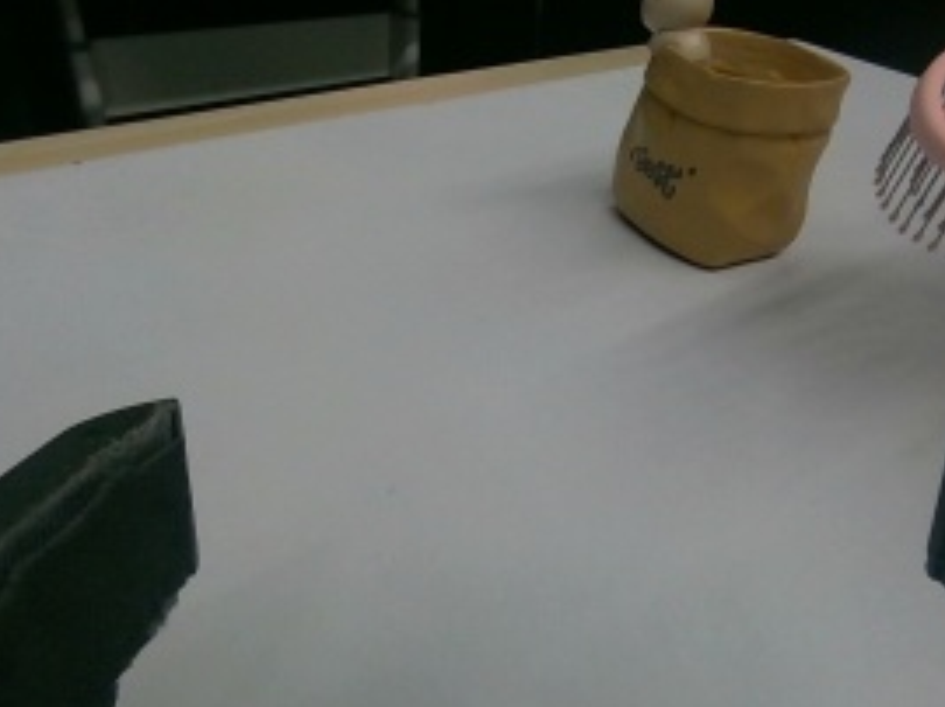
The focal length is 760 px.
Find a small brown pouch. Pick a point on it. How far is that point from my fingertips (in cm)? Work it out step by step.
Where the fingertips would meet: at (558, 428), depth ≈ 11.4 cm
Small brown pouch: at (733, 117), depth ≈ 27.9 cm
Ahead = object depth − fingertip depth = 27.9 − 11.4 = 16.5 cm
Right of the fingertips ≈ 7.9 cm
Down from the fingertips ≈ -10.4 cm
Distance = √(ahead² + right² + down²) = √(16.5² + 7.9² + (-10.4)²) = 21.0 cm
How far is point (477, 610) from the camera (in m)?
0.180
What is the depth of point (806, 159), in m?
0.297
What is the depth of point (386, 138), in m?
0.403
